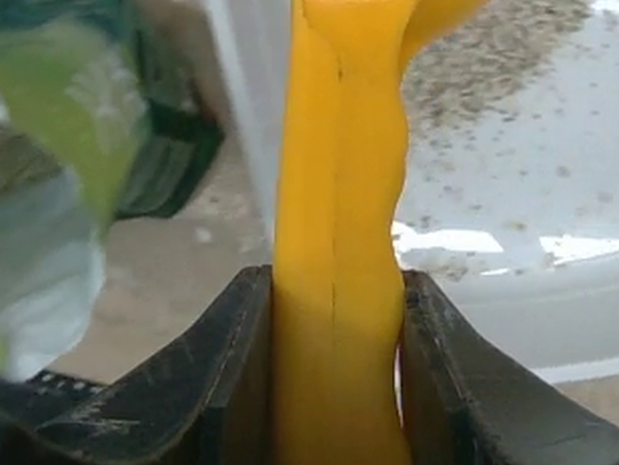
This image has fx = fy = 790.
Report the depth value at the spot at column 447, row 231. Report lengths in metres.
About 0.435 m from the camera.

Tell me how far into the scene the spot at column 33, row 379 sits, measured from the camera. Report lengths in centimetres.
The spot at column 33, row 379 sits about 50.8 cm away.

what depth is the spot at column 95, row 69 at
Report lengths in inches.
The camera is 11.8 in from the spot at column 95, row 69.

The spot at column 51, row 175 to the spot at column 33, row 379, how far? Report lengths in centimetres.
approx 26.3 cm

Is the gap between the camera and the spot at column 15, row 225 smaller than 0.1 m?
nope

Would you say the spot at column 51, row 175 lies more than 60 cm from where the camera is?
nope

